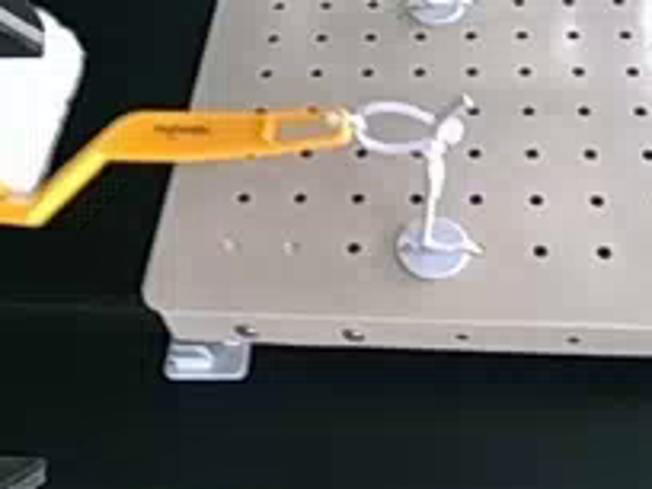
Q1. Say the depth of the roller at pixel column 132, row 148.
1: 26.5 cm 2: 43.2 cm 3: 114.5 cm 4: 70.3 cm
A1. 1

Q2. Tell me if the point at column 592, row 385 is beyond 63 cm from the camera.
1: No 2: Yes
A2. 1

Q3. Give an estimate of the distance between the point at column 592, row 385 and the roller at pixel column 132, row 148.
1: 24.6 cm 2: 38.9 cm
A3. 1

